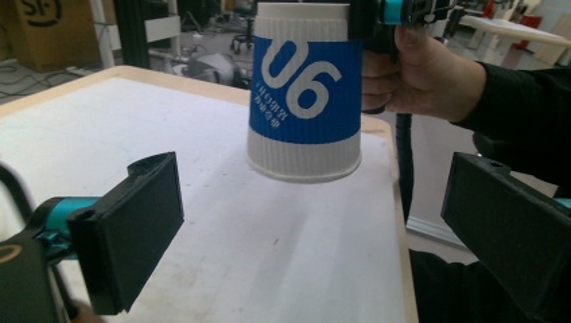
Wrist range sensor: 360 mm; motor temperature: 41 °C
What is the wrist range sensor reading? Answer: 360 mm
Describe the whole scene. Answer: A robot's black gripper jaws frame a white tabletop with a light wood-coloured edge. Beyond them, a person's hand is near a ribbed container that hangs above the table, next to some black and teal equipment. The background is a cluttered room with a cardboard box, cables on the floor and other furniture.
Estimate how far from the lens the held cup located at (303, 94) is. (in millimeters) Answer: approx. 150 mm
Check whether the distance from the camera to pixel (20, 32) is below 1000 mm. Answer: no
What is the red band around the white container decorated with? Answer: The band is blue, with white digits and smaller white writing.
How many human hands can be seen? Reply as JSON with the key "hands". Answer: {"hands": 1}
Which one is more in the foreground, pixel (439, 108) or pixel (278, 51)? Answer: pixel (278, 51)
